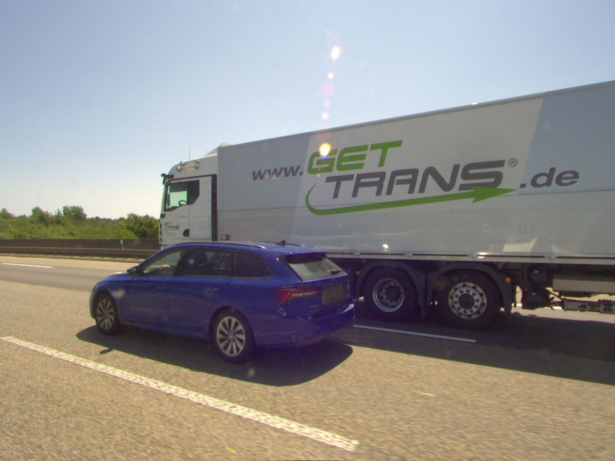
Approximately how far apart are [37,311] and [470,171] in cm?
880

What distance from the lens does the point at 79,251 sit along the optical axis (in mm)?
27709

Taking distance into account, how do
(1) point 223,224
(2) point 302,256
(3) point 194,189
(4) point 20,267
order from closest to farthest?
(2) point 302,256, (1) point 223,224, (3) point 194,189, (4) point 20,267

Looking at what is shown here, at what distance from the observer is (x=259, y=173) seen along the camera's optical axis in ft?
27.8

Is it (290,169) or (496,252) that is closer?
(496,252)

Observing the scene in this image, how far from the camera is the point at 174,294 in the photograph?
16.8 ft

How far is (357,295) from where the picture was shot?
5031mm

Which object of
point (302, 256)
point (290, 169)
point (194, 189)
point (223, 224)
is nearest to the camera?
point (302, 256)

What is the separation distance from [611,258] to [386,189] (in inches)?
135

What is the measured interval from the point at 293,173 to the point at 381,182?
196 cm

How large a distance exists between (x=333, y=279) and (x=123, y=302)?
349 cm

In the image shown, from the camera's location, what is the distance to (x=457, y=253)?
6.25 metres

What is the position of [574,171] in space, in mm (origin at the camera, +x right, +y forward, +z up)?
(3884, 5515, 824)

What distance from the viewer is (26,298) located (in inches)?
371

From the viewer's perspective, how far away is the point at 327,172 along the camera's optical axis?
758 cm

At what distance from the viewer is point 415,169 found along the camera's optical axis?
263 inches

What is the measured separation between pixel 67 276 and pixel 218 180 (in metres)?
9.89

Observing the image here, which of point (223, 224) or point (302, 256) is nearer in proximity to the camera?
point (302, 256)

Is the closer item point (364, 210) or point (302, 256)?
point (302, 256)

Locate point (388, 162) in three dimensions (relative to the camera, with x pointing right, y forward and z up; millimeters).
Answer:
(1490, 6954, 1201)

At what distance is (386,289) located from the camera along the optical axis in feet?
23.5

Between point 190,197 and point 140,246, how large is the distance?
1837 cm

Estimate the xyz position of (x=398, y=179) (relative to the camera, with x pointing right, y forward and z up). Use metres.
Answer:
(1.64, 6.83, 0.89)
